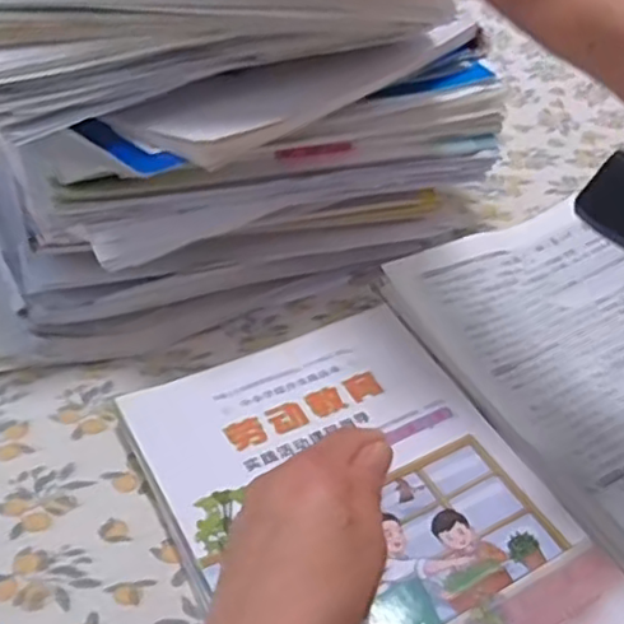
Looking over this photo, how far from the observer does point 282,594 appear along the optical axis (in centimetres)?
27.7

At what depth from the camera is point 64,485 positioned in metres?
0.444

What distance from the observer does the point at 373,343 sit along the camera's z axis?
502 millimetres

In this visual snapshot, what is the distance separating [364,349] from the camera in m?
0.497

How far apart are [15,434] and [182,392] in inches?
3.80

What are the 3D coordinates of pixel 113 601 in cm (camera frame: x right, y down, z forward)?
(-9.7, 14.4, 38.8)

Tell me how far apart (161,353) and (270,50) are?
0.678 feet

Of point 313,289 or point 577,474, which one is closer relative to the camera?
point 577,474

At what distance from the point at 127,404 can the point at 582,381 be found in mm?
275

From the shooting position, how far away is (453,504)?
40.9cm

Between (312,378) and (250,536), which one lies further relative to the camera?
(312,378)

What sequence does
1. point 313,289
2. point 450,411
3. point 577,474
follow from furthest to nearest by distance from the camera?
point 313,289 → point 450,411 → point 577,474

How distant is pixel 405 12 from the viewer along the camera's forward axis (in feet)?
1.570

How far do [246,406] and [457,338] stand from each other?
138mm

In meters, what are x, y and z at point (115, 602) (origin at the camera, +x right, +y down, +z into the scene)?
(-0.096, 0.144, 0.387)

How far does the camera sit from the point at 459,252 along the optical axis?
0.538 meters

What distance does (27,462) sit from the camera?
1.496 feet

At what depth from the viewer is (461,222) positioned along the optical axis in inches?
23.81

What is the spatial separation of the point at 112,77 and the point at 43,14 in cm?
4.1

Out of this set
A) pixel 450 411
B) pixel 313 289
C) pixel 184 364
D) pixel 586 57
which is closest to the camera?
pixel 586 57

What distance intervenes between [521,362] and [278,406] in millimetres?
156

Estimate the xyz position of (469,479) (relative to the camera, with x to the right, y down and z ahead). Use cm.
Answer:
(8.8, 9.5, 42.1)
